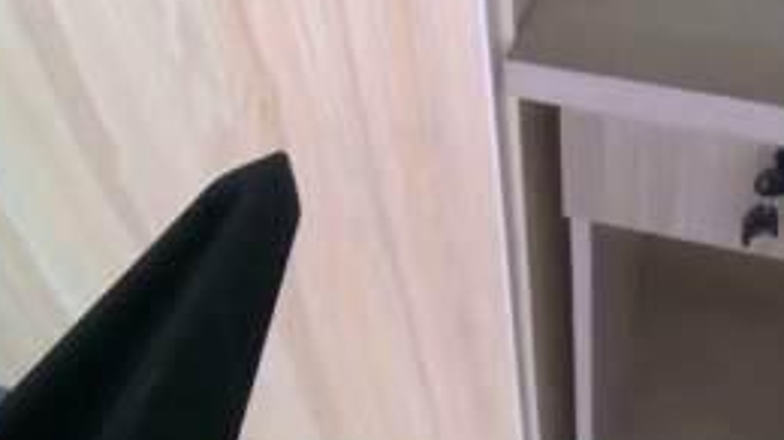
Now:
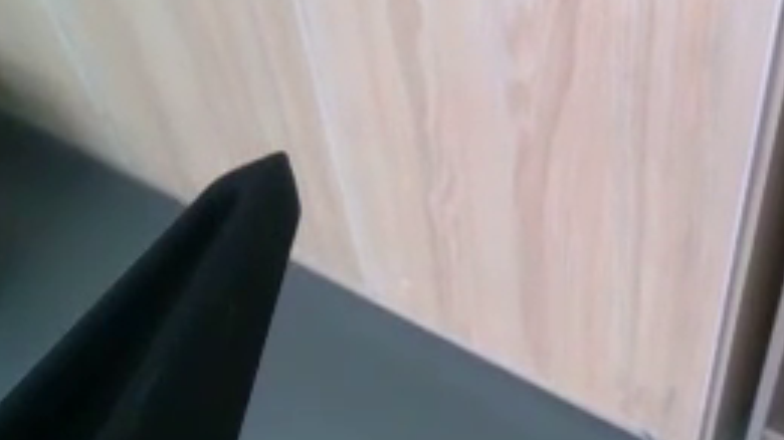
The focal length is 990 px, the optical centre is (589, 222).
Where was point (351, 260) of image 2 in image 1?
hidden
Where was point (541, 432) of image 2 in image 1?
out of view
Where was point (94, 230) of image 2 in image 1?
out of view
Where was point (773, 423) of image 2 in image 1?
out of view
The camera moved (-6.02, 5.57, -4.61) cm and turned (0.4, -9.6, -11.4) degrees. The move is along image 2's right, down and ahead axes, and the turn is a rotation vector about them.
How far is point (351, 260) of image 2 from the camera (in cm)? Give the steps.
In image 1: hidden, so can't triangulate
Estimated depth ≈ 103.3 cm
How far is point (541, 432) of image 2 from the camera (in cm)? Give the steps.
In image 1: out of view, so can't triangulate
Estimated depth ≈ 106.5 cm
